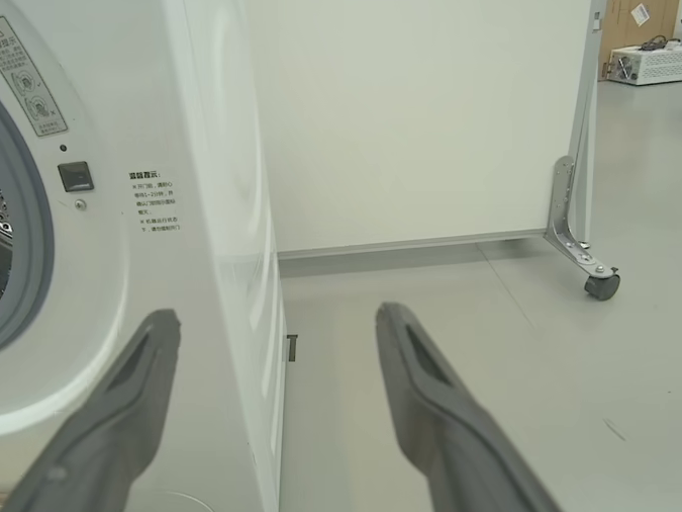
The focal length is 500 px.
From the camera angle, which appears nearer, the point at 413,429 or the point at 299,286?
the point at 413,429

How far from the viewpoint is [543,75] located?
3.026ft

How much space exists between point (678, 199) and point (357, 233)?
849mm

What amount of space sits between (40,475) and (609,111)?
7.258ft

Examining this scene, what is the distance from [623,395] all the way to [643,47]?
5.998 feet

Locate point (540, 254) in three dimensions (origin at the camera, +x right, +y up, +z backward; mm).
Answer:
(428, 4, -1134)

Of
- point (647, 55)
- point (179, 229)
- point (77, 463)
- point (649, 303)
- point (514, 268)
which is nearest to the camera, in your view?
point (77, 463)

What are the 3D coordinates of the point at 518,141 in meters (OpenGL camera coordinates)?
(0.332, 0.216, -0.976)

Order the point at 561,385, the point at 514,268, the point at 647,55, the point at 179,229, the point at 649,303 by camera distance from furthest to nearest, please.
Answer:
the point at 647,55
the point at 514,268
the point at 649,303
the point at 561,385
the point at 179,229

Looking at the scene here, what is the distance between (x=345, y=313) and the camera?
0.98 metres

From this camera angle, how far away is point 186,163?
0.34m

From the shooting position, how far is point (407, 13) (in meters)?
0.84

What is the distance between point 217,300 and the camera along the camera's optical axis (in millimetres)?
388

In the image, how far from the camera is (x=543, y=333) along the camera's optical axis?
911 mm

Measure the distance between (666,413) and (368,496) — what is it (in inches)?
17.52

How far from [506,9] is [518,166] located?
0.934ft

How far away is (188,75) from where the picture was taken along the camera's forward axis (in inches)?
12.78

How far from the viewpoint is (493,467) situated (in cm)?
6.9

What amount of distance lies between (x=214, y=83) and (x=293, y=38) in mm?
486

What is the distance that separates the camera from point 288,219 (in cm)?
97.9

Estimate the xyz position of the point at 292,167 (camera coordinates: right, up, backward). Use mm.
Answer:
(-90, 167, -929)

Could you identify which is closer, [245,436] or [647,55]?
[245,436]

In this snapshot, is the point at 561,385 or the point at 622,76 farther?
the point at 622,76
